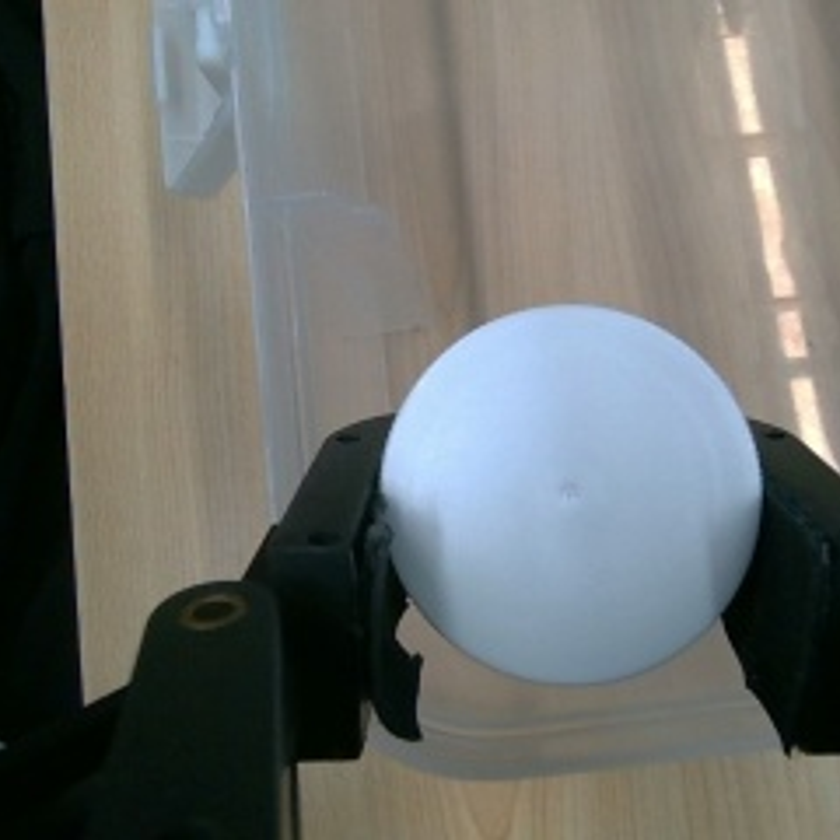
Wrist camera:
**Question:** Could you tell me the width of the white ball?
**Answer:** approx. 42 millimetres

**Question:** What's the range from the camera to the white ball?
**Answer:** approx. 82 millimetres

